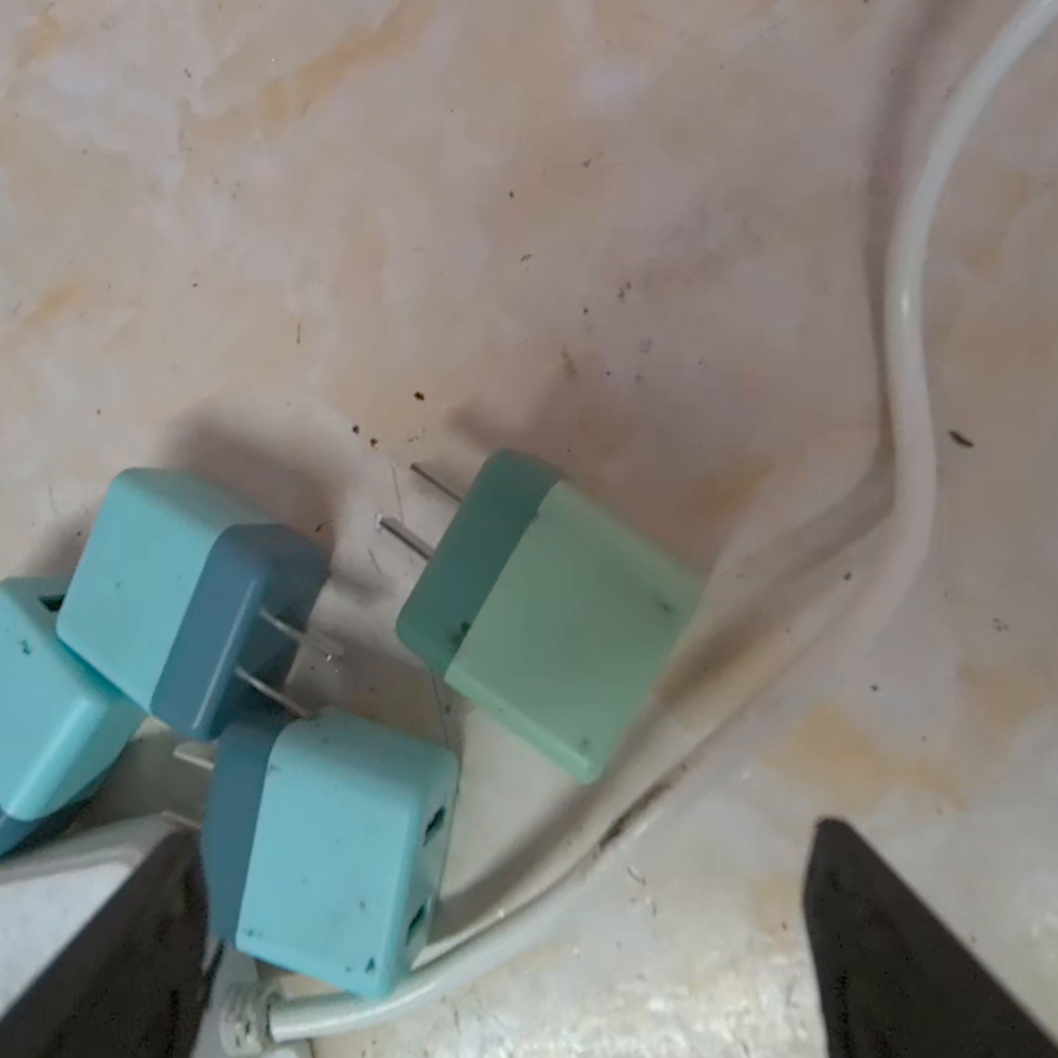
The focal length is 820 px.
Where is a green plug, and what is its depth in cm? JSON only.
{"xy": [546, 614], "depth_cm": 14.7}
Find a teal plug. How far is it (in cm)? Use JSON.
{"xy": [330, 862], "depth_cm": 15.6}
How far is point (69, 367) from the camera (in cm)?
21.7
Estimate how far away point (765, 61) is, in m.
0.169
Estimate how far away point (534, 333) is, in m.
0.179
